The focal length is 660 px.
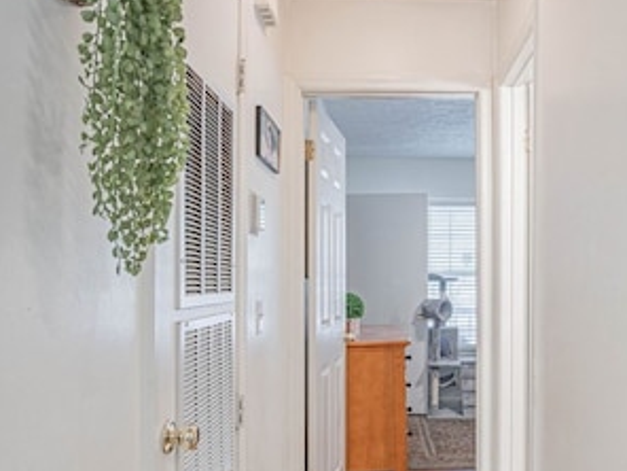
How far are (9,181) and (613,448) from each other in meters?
1.20

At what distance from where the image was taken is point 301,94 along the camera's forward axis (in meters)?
2.93

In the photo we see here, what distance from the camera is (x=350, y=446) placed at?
3.66 metres

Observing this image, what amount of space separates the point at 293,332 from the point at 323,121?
1.03m

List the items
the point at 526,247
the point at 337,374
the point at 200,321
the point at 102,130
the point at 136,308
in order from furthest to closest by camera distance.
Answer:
the point at 337,374, the point at 526,247, the point at 200,321, the point at 136,308, the point at 102,130

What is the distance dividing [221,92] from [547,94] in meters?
0.96

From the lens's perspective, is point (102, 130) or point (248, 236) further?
point (248, 236)

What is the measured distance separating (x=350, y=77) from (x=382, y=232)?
3283mm

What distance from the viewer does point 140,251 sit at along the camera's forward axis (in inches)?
37.4

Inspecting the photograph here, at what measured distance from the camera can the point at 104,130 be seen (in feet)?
2.99

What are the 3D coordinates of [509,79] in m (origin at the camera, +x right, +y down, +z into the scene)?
(0.79, -0.62, 2.59)

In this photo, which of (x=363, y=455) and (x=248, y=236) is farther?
(x=363, y=455)

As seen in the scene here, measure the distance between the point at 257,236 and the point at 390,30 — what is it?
122cm

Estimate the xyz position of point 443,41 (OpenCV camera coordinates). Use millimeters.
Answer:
(575, -834, 2871)

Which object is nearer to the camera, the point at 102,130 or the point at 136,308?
the point at 102,130

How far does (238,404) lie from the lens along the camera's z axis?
1.88 m

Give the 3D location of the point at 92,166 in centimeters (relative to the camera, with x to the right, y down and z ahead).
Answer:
(-27, -8, 87)

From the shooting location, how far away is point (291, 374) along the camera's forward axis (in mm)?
2766

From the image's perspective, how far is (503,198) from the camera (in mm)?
2673

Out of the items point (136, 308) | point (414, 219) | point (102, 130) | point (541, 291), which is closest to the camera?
point (102, 130)

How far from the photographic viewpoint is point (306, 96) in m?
2.95

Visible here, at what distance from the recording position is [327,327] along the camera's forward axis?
10.4ft

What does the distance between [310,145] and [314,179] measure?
149 millimetres
